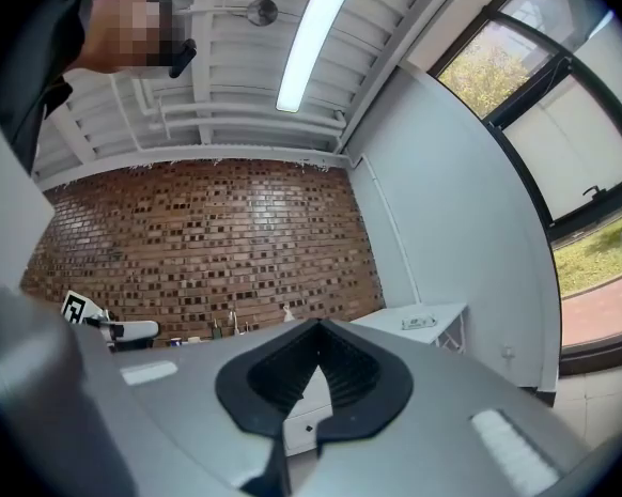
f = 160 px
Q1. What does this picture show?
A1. A wide-angle view past a black gripper shows a room with a brick wall, a white ceiling with pipes, and large windows on the right.

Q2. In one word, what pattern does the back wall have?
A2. Brick

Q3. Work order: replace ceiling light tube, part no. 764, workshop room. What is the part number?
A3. Part no. 764

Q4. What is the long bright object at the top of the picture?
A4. It is a ceiling light.

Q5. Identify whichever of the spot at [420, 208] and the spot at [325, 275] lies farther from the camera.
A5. The spot at [325, 275].

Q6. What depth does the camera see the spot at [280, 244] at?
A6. 1.37 m.

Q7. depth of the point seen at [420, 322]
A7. 0.68 m.

